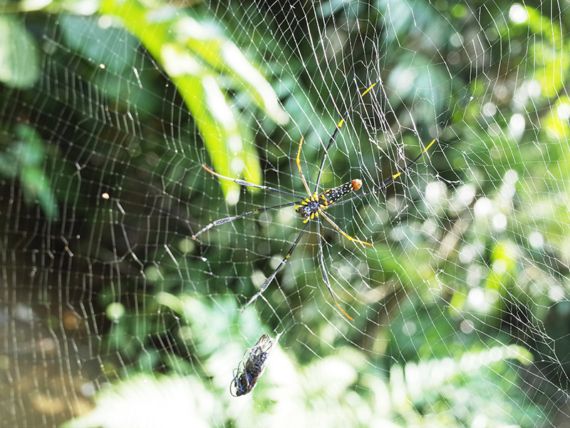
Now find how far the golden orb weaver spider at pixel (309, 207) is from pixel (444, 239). About 10.4 cm, straight-line.
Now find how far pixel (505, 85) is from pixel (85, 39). About 27.1 cm, straight-line.
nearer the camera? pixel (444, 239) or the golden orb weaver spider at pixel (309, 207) the golden orb weaver spider at pixel (309, 207)
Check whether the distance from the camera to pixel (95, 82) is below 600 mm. yep
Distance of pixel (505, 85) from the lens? 29.9 cm.
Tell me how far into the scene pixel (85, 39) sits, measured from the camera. Estimated at 31.8 cm.
